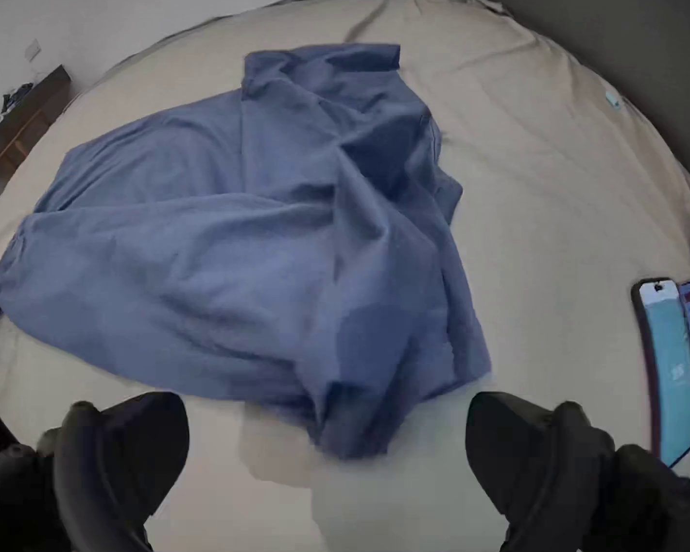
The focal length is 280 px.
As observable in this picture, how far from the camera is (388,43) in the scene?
0.36 metres

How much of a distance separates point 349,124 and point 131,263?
222 mm

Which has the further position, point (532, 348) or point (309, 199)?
point (309, 199)

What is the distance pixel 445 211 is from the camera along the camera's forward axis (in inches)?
7.40

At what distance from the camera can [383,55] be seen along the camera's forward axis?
28.5 cm

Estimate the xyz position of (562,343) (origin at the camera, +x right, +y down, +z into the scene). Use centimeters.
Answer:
(14.2, 4.4, 14.2)

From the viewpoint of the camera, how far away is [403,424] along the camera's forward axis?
0.14 m

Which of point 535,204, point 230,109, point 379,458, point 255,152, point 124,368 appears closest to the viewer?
point 379,458

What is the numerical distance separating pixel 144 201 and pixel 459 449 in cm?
32.9

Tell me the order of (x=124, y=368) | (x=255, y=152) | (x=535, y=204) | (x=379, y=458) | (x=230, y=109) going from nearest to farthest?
(x=379, y=458)
(x=124, y=368)
(x=535, y=204)
(x=255, y=152)
(x=230, y=109)

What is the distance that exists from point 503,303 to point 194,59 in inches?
30.87

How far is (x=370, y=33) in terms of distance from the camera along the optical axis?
0.40 meters

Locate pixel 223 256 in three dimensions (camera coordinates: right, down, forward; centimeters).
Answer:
(-8.1, -1.3, 17.3)

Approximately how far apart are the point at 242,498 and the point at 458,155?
11.70 inches

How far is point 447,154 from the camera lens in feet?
0.70

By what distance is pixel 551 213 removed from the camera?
0.600 ft

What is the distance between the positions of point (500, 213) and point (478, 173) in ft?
0.14

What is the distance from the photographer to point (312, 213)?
18.3cm

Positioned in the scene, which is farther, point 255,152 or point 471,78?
point 471,78

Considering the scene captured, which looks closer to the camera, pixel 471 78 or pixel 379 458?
pixel 379 458

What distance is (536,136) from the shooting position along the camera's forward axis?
22.5 cm

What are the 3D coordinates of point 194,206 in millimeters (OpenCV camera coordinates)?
(-123, -57, 199)

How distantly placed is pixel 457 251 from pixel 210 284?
0.16 meters
